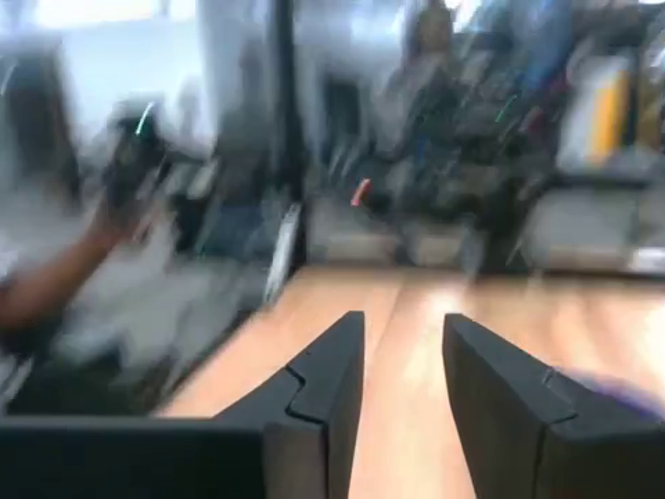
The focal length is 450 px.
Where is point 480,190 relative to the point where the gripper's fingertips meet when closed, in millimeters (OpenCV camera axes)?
(197, -105, 534)

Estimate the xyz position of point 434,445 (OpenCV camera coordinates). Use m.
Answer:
(0.094, 0.179, 0.402)

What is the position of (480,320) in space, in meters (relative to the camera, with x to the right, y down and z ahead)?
(0.214, 0.103, 0.634)

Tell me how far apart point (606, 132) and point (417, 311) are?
2.335ft

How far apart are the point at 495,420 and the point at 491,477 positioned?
11 millimetres

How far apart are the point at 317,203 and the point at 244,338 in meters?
0.301

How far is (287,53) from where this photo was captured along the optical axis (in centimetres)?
69.4

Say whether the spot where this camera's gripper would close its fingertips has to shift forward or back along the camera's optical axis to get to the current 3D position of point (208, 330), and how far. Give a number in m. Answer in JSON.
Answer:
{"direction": "forward", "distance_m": 0.566}

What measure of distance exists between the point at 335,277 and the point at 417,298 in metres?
0.180

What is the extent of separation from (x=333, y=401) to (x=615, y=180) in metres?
1.128

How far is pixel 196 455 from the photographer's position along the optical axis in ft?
0.112

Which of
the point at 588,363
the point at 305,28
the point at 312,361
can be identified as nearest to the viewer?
the point at 312,361

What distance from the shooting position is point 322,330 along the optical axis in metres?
0.640

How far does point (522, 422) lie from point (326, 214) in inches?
31.58

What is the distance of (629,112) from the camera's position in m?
1.154

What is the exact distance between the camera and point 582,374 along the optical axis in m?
0.488

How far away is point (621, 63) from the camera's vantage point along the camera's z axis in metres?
1.107

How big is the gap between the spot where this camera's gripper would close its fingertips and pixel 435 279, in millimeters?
712

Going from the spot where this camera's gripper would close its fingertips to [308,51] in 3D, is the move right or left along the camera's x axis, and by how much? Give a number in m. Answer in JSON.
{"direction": "left", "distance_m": 0.058}

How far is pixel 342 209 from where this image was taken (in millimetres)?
851

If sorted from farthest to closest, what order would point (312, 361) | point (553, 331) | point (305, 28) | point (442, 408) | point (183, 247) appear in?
point (183, 247)
point (305, 28)
point (553, 331)
point (442, 408)
point (312, 361)

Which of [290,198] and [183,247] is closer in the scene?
[290,198]

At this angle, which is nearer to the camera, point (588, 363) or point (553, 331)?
point (588, 363)

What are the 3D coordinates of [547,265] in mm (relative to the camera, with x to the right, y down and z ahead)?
(393, 29, 785)

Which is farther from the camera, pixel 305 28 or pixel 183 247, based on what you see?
pixel 183 247

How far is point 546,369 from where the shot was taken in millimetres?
72

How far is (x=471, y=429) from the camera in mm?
82
